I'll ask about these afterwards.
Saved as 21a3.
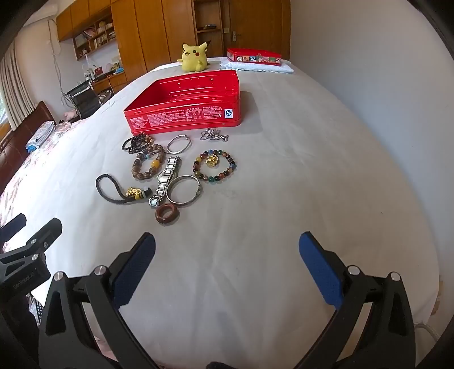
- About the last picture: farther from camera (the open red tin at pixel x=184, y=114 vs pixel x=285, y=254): The open red tin at pixel x=184, y=114.
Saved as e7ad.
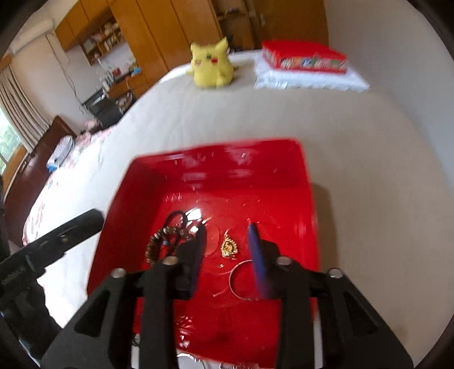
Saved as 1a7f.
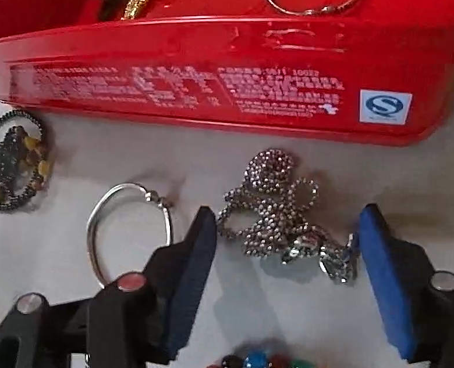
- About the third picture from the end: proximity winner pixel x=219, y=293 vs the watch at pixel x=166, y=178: Pixel x=219, y=293.
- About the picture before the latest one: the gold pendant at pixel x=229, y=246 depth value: 20 centimeters.
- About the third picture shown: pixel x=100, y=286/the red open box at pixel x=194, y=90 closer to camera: The red open box at pixel x=194, y=90.
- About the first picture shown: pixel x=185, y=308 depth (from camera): 14 centimeters.
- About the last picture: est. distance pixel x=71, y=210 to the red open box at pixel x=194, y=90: 9 centimeters.
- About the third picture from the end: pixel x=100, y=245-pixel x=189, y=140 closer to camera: Pixel x=100, y=245.
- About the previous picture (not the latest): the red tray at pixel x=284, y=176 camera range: 23 centimeters.
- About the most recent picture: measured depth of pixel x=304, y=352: 11 centimeters.
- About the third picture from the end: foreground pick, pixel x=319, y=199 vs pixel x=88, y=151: Pixel x=319, y=199.
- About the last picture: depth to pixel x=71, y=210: 16 centimeters.
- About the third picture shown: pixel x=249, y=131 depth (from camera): 14 centimeters.
